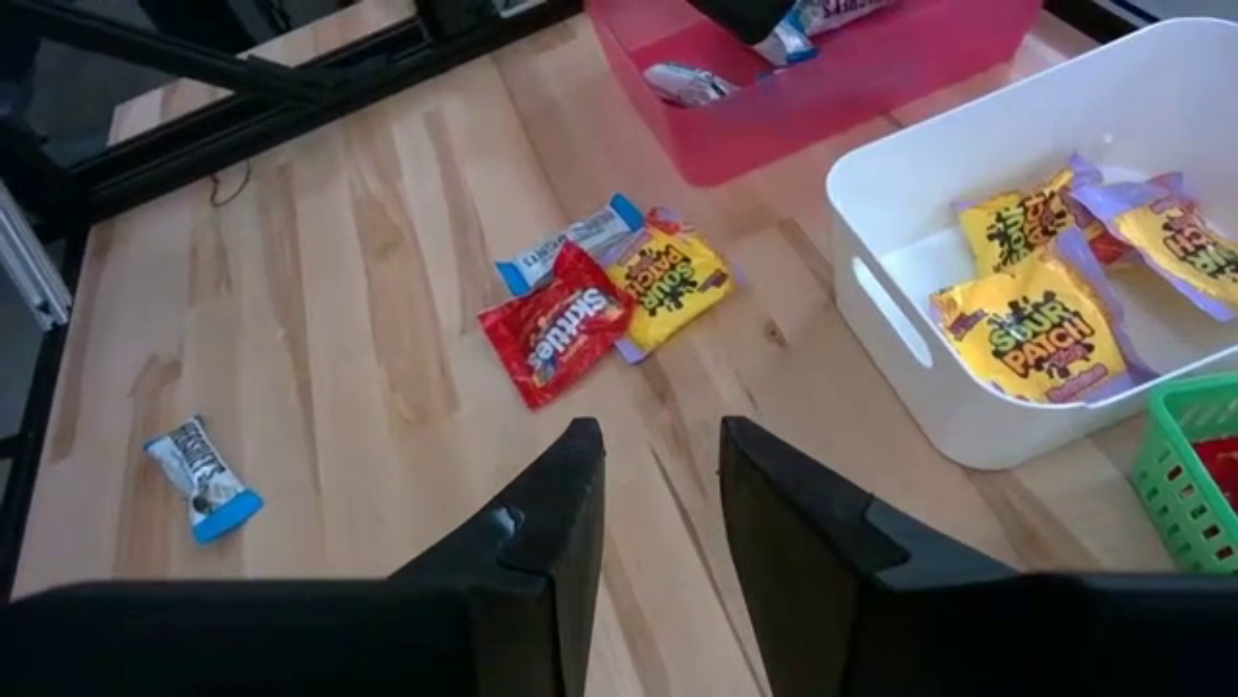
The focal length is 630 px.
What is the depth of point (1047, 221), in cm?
30.2
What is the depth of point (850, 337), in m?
0.321
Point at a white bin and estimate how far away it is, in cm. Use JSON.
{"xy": [1132, 107], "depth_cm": 30.5}
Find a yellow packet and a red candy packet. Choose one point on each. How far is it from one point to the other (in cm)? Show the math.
Yellow packet: pixel (668, 270), depth: about 34.7 cm
Red candy packet: pixel (556, 328), depth: about 34.4 cm
Gap in the image plane: about 6.9 cm
Depth gap = 34.7 - 34.4 = 0.3 cm
Total distance = sqrt(gap in the image plane^2 + depth gap^2) = sqrt(6.9^2 + 0.3^2) = 6.9 cm
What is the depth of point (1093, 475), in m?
0.262
